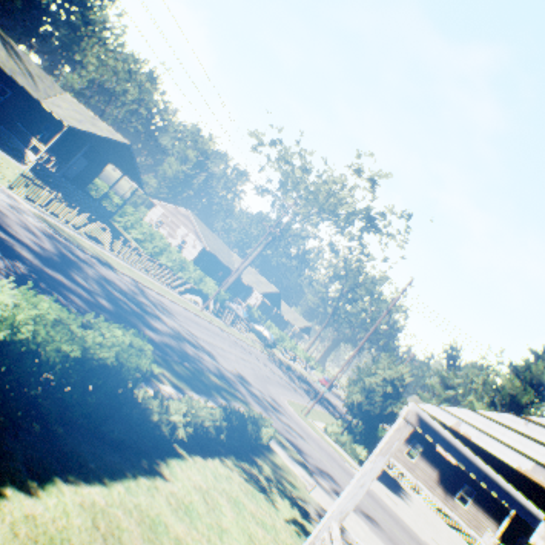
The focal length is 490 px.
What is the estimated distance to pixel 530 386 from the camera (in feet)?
180

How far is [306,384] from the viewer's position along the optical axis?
5868 cm

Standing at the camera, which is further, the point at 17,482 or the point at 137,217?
the point at 137,217

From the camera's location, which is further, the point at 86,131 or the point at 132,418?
the point at 86,131

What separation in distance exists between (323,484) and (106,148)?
30.8m

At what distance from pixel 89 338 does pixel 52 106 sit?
3545cm

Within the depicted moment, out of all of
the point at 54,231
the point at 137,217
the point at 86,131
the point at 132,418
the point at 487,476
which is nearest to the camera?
the point at 487,476

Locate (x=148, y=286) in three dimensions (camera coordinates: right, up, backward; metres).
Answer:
(-7.71, -0.67, -30.94)

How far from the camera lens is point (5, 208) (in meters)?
20.2

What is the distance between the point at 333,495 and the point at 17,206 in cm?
1843

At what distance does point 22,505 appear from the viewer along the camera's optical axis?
689cm

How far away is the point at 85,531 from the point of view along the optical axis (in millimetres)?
7428

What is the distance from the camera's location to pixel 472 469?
30.0ft

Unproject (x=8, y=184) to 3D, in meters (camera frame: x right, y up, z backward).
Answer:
(-12.89, 4.39, -23.79)

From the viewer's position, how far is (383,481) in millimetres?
36383

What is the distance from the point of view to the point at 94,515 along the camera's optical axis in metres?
7.91

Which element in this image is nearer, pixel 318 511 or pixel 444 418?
pixel 444 418

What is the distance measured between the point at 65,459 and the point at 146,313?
50.9 feet

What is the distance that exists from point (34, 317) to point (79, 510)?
9.62 feet

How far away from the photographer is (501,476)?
29.0 ft

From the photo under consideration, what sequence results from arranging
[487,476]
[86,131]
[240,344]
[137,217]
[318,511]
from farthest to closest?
[137,217], [240,344], [86,131], [318,511], [487,476]

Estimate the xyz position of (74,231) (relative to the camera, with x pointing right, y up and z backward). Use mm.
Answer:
(-11216, 2504, -27889)

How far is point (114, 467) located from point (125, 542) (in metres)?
1.81
